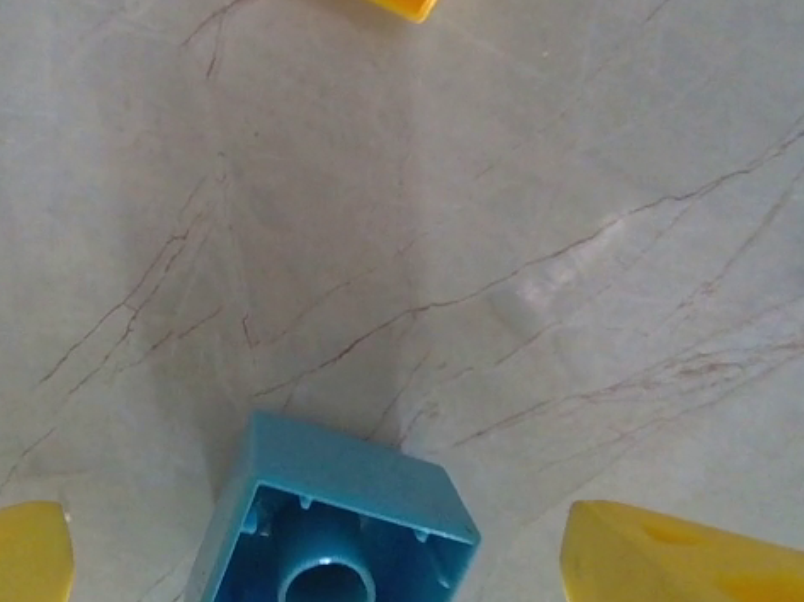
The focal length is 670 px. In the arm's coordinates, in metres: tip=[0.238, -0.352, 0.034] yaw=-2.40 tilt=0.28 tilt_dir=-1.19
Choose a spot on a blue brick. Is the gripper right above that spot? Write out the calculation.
Blue brick: at (330, 572)
Spot straight below the gripper: (317, 537)
Offset right in the image ≈ 0.002 m
Offset up in the image ≈ -0.006 m
Image right, in the arm's axes = (cos(yaw), sin(yaw)) = (cos(-2.40), sin(-2.40)) = (-0.737, -0.675)
Image up, in the arm's axes = (-sin(yaw), cos(yaw)) = (0.675, -0.737)
Move = offset right * image right + offset up * image up = 0.002 * (-0.737, -0.675) + (-0.006) * (0.675, -0.737) = (-0.006, 0.003) m
Target = tip + move = (0.238, -0.352) + (-0.006, 0.003) = (0.232, -0.349) m
Distance to move = sqrt((-0.006)^2 + 0.003^2) = 0.007 m
Lined up (within 0.02 m)? 0.007 < 0.02, so yes
